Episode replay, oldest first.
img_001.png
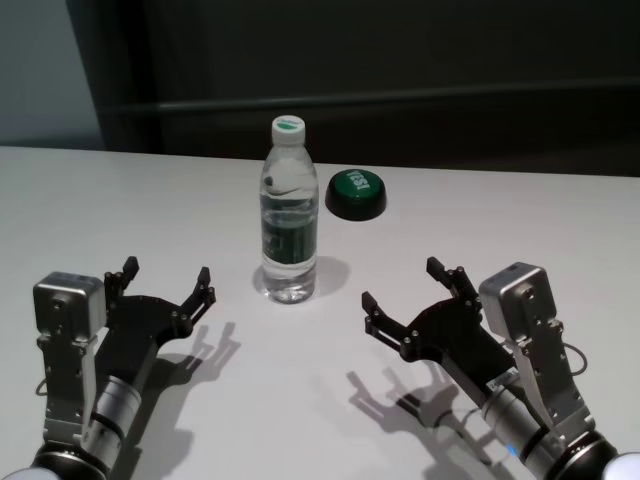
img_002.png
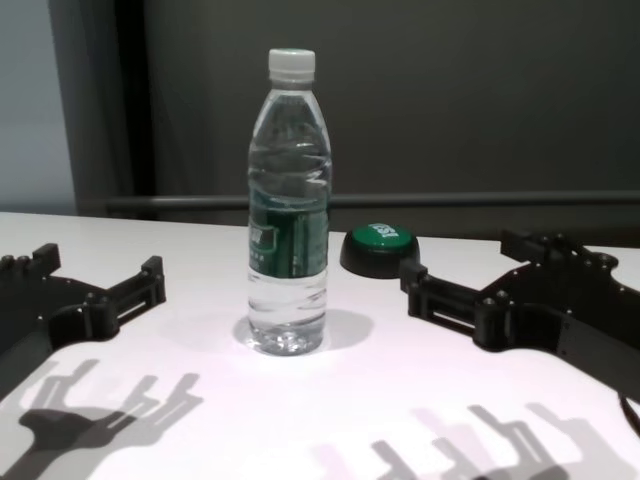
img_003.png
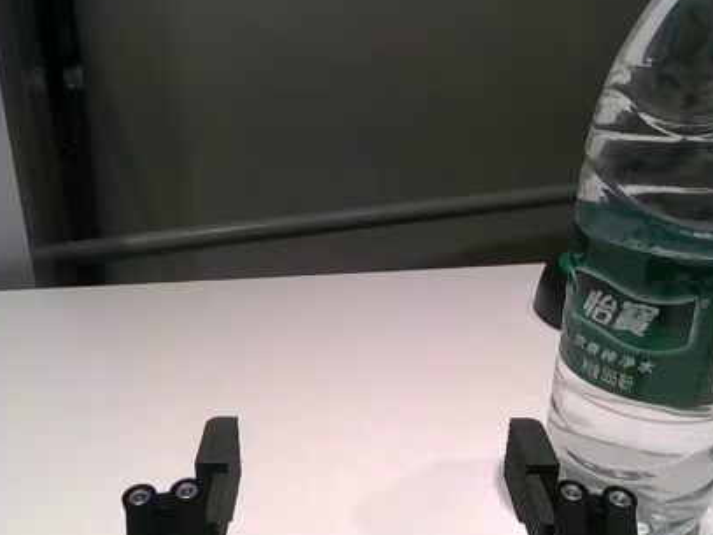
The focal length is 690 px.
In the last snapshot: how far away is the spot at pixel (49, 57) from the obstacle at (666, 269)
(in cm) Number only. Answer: 71.5
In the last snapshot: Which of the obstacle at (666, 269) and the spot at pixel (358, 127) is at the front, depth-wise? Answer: obstacle at (666, 269)
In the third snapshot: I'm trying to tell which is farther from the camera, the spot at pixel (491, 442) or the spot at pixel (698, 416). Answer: spot at pixel (491, 442)
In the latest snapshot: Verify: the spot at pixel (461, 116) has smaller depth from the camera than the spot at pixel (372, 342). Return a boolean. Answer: false
